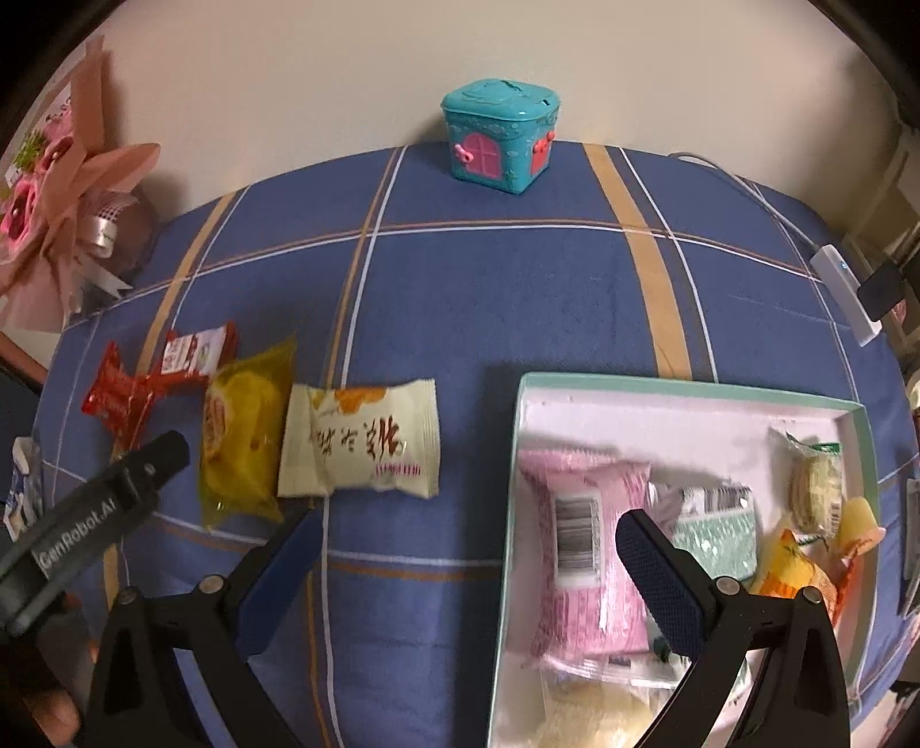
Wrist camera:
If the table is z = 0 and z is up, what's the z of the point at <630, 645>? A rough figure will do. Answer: 3 cm
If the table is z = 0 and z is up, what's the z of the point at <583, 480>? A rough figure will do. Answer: 3 cm
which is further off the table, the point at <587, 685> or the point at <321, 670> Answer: The point at <587, 685>
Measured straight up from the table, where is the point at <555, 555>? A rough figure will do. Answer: 3 cm
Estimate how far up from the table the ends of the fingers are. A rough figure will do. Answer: 5 cm
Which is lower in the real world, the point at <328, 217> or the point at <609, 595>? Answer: The point at <328, 217>
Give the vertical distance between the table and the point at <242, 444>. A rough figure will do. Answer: 4 cm
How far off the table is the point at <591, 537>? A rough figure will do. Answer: 4 cm
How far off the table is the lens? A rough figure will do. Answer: 18 cm
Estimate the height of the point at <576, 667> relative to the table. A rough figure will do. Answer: 3 cm
